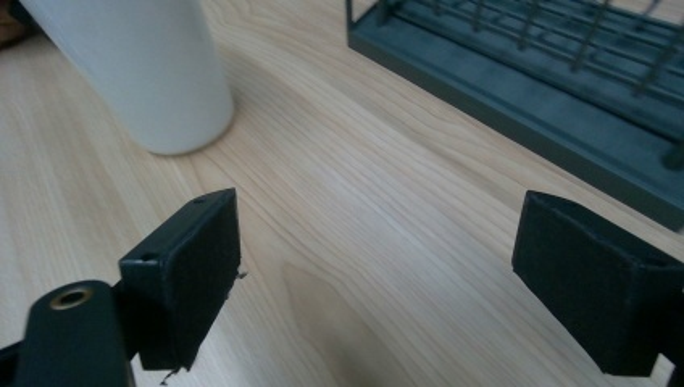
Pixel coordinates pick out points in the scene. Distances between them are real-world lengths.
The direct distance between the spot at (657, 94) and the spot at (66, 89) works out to 15.0 inches.
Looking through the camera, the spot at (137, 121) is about 7.4 inches away.
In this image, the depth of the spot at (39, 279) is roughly 6.6 inches.
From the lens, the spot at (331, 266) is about 6.3 inches away.
